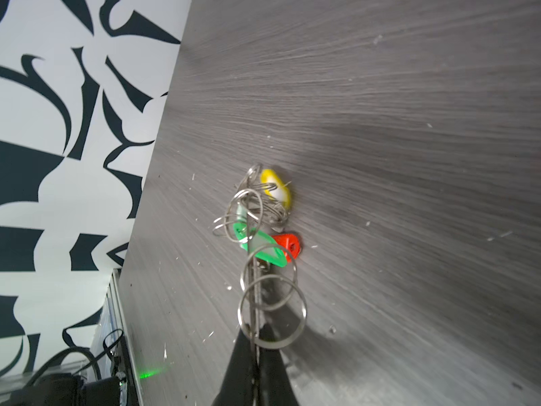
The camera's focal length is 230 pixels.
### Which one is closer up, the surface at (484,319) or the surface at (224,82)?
the surface at (484,319)

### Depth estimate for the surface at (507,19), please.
12.4 centimeters

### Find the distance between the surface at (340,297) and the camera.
15.8 centimeters

